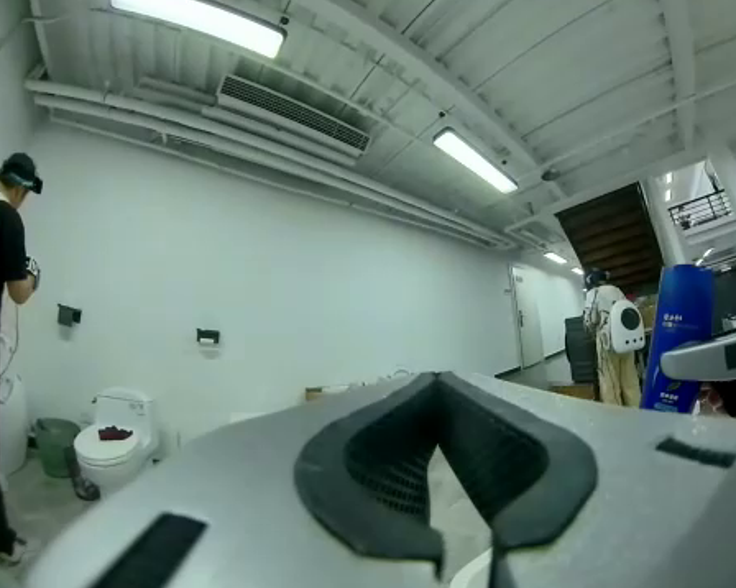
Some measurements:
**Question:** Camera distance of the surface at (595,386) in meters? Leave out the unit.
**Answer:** 1.83

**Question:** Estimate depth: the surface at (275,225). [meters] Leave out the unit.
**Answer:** 2.33

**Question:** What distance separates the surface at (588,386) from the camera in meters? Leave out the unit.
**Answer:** 2.22

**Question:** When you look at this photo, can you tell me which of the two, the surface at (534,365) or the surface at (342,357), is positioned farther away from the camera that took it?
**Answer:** surface at (534,365)

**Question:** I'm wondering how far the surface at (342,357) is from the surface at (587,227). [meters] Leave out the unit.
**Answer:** 3.99

